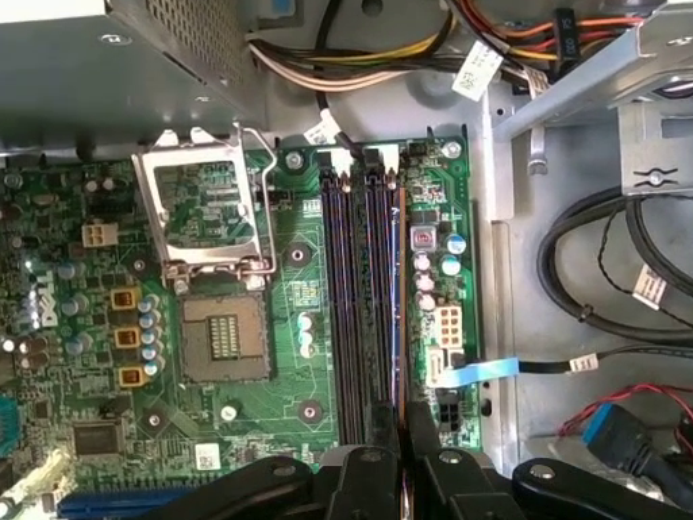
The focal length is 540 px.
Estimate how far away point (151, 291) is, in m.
0.252
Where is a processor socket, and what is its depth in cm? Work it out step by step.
Position in the image: (220, 330)
Edges: (183, 339), (267, 336)
Size in pixels = √((267 − 183)² + (339 − 336)²) = 84 px
Actual size ≈ 4.0 cm
Depth = focal length × actual size / size in pixels = 540 × 4.0 / 84 = 25.7 cm
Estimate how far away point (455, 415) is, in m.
0.244
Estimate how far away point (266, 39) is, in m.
0.251
